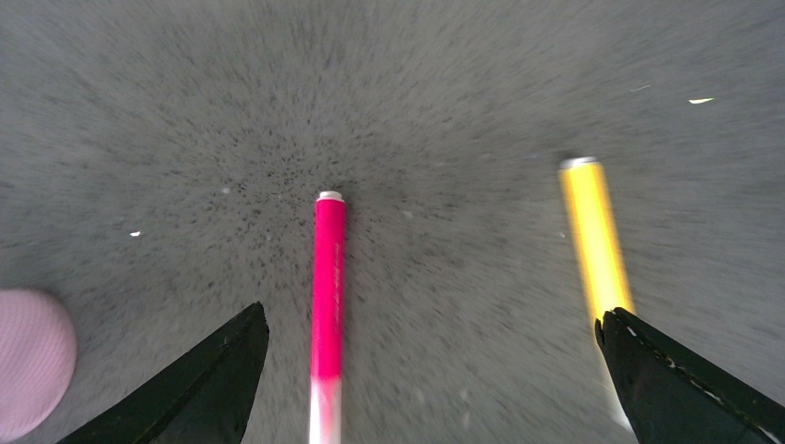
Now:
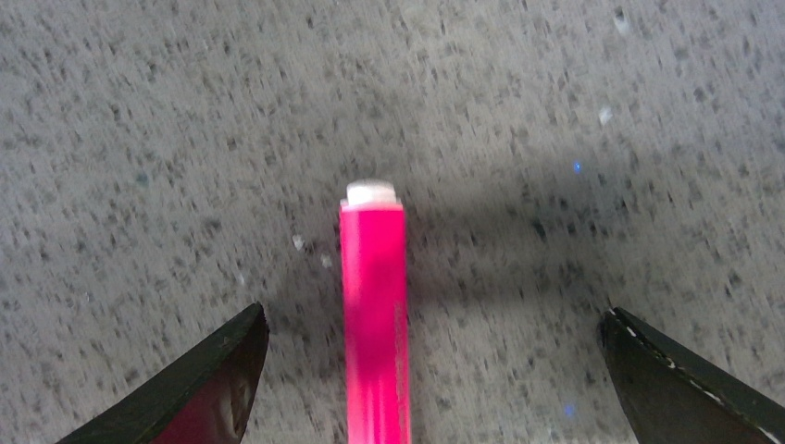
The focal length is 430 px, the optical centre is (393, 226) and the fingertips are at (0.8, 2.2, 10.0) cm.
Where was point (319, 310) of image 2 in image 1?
[304, 251]
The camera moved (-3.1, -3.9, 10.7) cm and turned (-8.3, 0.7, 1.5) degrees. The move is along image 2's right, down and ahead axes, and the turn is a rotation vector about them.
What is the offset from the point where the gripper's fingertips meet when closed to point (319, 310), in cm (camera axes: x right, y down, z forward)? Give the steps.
Same point in image 1: (304, 251)
Lens distortion: small
Corrected for the turn = (304, 251) rotated by (8.3, -0.7, -1.5) degrees = (298, 191)
Shift in y = 191 - 310 = -119 px
Pixels from centre = 191 - 226 = -35 px
Depth = (focal length * move down - pixels from centre * move ahead) / shift = (430 * (-3.9) - (-35) * 10.7) / (-119) = (-1677 - (-374.5)) / (-119) = -1302.5 / (-119) = 10.9 cm
Right of the camera = (x - centre x) * depth / focal length = (319 - 393) * 10.9 / 430 = -1.9 cm
Down from the camera = (y - centre y) * depth / focal length = (310 - 226) * 10.9 / 430 = 2.1 cm
From the fingertips = (right, down, depth) - fingertips = (-1.9, 2.1, 10.9) - (0.8, 2.2, 10.0) = (-2.7, -0.1, 0.9) cm
Would the fingertips close on that exact spot? maybe
